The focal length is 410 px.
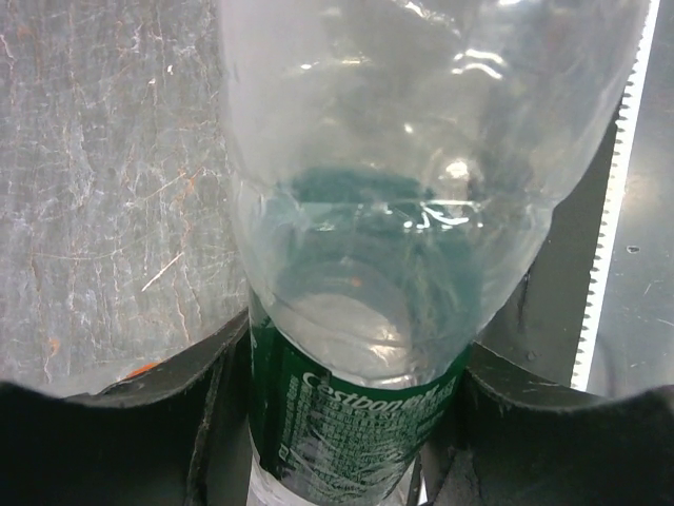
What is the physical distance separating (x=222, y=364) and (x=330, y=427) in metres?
0.028

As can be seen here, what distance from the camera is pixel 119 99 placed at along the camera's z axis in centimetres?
47.9

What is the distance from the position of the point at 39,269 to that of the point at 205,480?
1.754 feet

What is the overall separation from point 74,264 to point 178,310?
0.484ft

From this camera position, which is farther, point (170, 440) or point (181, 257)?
point (181, 257)

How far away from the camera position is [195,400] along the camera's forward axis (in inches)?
3.02

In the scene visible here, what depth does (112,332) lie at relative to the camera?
0.474m

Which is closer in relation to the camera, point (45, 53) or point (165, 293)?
point (165, 293)

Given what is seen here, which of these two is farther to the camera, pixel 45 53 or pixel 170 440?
pixel 45 53

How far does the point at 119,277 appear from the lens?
1.555 feet

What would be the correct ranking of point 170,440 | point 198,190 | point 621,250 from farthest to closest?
point 198,190, point 621,250, point 170,440

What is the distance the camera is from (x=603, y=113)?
392 millimetres

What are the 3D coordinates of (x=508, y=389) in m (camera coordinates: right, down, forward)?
(0.030, 0.025, 0.075)

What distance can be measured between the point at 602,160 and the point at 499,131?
0.097 metres

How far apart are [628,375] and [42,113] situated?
70.0 centimetres

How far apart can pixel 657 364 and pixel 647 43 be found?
29.2cm

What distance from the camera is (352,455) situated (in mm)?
90

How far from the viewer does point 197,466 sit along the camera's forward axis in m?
0.078

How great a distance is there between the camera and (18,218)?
502mm

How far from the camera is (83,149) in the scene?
48.7 centimetres

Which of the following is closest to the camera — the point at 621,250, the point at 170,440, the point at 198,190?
the point at 170,440

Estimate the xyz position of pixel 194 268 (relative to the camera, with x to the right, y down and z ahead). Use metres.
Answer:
(-0.165, 0.015, 0.457)

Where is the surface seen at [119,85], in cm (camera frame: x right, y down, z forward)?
(-26.2, -19.8, 48.0)
